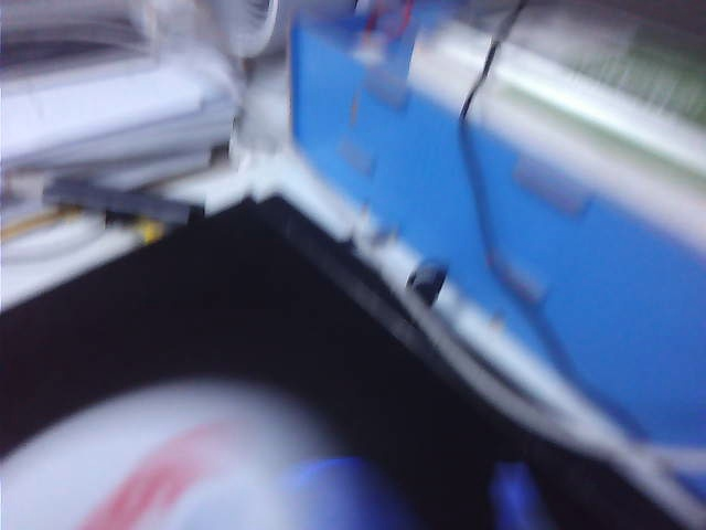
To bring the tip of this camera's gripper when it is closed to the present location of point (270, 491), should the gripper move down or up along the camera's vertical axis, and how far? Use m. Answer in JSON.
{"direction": "down", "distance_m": 0.062}

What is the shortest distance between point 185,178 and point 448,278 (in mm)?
259

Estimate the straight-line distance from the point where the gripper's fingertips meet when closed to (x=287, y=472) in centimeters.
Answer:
14.2

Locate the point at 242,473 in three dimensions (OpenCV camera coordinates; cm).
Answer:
(-5.2, 9.3, 22.3)

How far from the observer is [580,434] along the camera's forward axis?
0.250 meters

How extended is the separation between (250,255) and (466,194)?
0.463ft

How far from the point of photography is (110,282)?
306 millimetres

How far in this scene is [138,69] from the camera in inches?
19.84

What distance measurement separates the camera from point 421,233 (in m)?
0.342

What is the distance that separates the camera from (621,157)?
24.4 cm

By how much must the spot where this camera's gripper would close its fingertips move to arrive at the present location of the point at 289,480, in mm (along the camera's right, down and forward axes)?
(-22, 58, 126)

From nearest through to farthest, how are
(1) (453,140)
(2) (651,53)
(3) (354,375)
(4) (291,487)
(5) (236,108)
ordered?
(4) (291,487) → (3) (354,375) → (1) (453,140) → (2) (651,53) → (5) (236,108)

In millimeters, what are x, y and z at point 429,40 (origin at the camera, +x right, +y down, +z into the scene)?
(48, -153, 345)

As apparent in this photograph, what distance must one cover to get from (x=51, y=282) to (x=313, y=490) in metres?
0.208

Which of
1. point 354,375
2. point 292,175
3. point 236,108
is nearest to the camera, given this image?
point 354,375

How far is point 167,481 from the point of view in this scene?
220 millimetres

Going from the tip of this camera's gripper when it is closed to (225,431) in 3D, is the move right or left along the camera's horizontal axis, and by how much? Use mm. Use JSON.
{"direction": "left", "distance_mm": 54}

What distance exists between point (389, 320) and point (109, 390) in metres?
0.150

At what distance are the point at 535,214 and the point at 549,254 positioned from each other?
22mm

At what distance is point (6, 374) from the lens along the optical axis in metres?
0.259

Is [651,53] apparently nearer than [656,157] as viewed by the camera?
No

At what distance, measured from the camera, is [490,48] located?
1.088ft

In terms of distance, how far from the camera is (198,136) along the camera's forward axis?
1.644 ft

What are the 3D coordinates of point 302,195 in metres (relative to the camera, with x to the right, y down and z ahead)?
(-0.047, -0.056, 0.415)

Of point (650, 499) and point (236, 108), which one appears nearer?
point (650, 499)

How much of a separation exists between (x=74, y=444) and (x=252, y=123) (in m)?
0.380

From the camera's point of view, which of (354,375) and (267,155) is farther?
(267,155)
